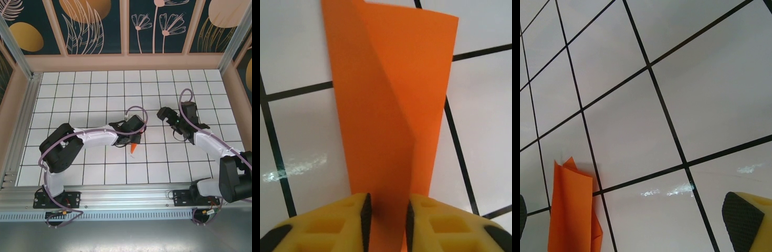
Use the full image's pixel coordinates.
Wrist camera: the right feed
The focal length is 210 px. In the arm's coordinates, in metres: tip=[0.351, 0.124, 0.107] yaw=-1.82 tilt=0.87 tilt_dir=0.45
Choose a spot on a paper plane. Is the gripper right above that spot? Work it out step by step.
Paper plane: at (570, 210)
Spot straight below the gripper: (695, 184)
Offset right in the image ≈ -0.147 m
Offset up in the image ≈ -0.036 m
Image right, in the arm's axes = (cos(yaw), sin(yaw)) = (cos(-1.82), sin(-1.82)) = (-0.247, -0.969)
Image up, in the arm's axes = (-sin(yaw), cos(yaw)) = (0.969, -0.247)
Move = offset right · image right + offset up · image up = -0.147 · (-0.247, -0.969) + (-0.036) · (0.969, -0.247) = (0.001, 0.151) m
Target = tip + move = (0.351, 0.124) + (0.001, 0.151) = (0.352, 0.275) m
Length of the move = √(0.001² + 0.151²) = 0.151 m
Lined up (within 0.02 m)? 0.151 ≥ 0.02, so no
